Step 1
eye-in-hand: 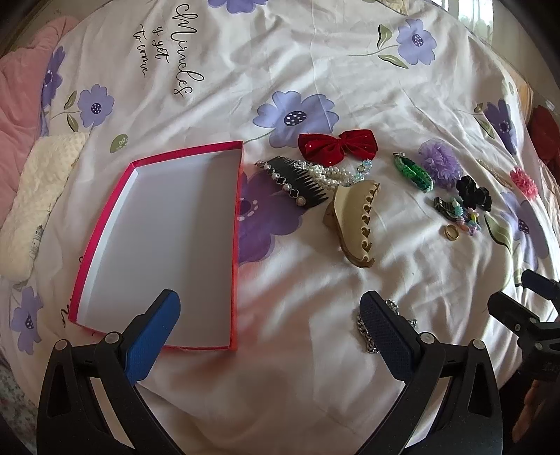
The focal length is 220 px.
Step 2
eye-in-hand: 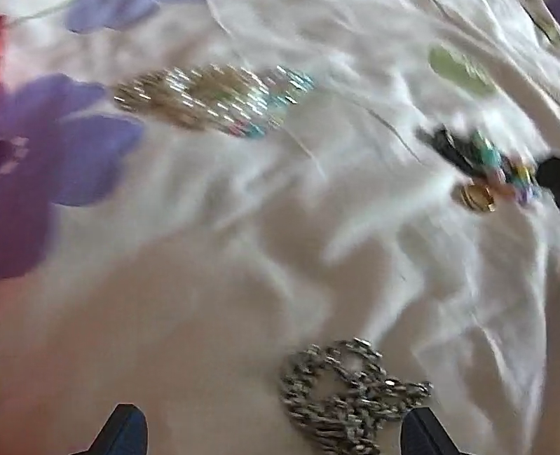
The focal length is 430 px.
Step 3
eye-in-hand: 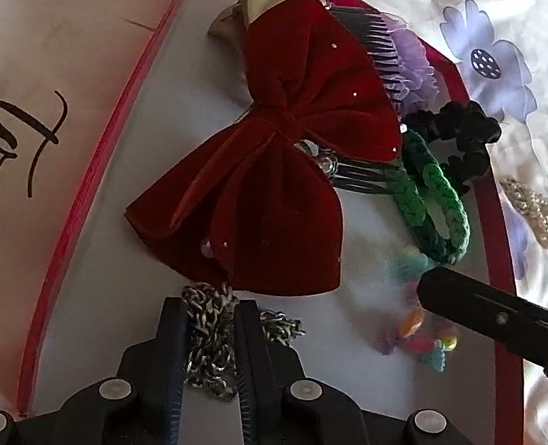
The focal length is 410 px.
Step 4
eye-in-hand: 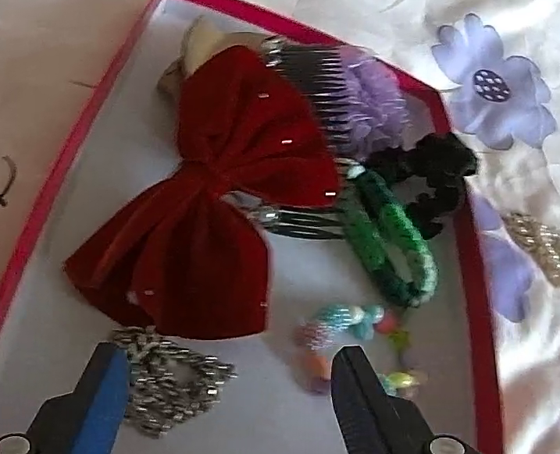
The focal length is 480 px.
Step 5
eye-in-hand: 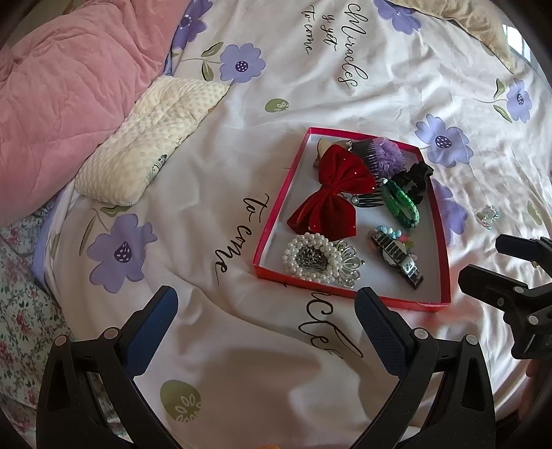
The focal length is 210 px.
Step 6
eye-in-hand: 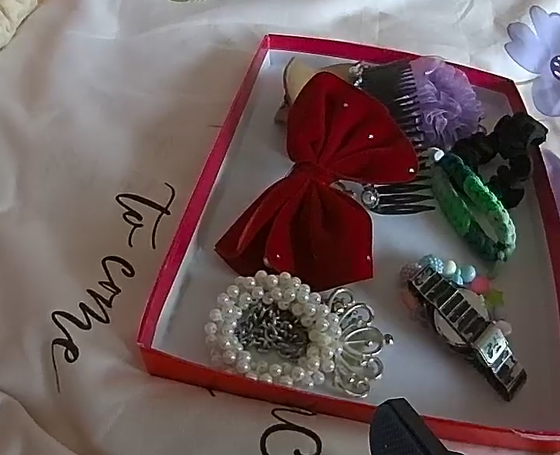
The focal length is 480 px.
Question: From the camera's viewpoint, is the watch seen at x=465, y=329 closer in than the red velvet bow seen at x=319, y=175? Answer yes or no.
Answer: yes

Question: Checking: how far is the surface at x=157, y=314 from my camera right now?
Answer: 20.4 centimetres

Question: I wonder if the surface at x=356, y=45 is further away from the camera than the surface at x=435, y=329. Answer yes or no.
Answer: yes

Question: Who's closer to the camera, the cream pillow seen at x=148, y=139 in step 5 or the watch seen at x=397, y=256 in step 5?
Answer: the watch

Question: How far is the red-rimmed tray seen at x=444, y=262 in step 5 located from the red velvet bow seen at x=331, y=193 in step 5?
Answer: 16.1 centimetres

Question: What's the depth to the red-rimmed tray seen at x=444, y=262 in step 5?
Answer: 17.1 centimetres

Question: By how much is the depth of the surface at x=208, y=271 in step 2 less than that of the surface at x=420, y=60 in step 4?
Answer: 20.6 centimetres

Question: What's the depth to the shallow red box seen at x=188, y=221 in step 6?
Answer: 23.4 centimetres

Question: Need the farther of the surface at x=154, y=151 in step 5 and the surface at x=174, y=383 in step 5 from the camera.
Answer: the surface at x=154, y=151 in step 5

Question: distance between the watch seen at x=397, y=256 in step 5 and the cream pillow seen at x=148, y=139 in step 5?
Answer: 46.1 centimetres

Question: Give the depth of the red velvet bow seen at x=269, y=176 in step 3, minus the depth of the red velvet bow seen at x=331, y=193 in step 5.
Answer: -9.6 centimetres

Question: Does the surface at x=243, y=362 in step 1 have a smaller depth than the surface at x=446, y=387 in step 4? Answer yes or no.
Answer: yes

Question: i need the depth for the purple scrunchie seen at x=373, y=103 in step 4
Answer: 27.6 centimetres

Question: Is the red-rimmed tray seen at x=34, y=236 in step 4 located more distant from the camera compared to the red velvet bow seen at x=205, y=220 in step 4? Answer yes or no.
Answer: no

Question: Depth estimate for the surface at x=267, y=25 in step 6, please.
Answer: 40.5 centimetres

